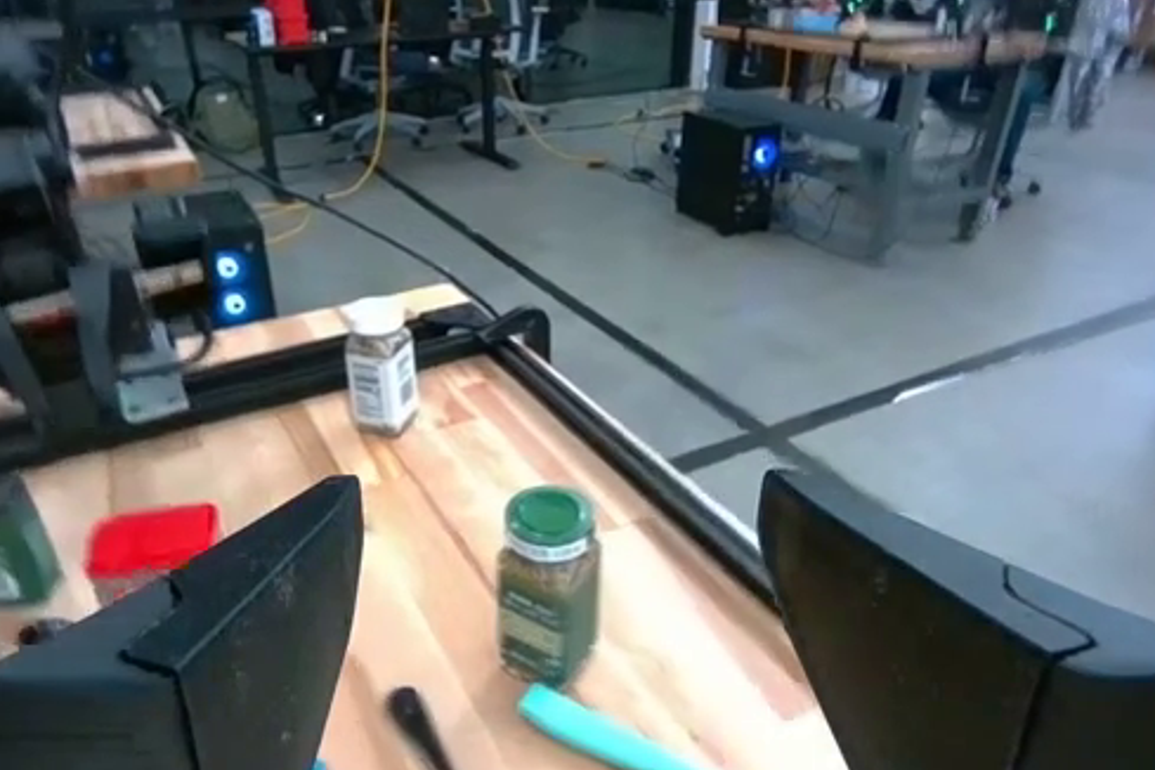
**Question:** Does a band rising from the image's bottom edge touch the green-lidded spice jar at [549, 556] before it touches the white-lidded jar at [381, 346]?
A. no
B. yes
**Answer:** B

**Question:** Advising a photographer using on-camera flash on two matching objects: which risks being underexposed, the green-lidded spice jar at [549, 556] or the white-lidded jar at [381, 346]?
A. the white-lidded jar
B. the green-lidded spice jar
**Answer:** A

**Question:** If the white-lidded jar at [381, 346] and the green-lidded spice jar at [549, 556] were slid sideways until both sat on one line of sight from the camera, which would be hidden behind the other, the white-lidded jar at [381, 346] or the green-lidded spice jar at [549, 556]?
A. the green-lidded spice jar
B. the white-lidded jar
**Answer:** B

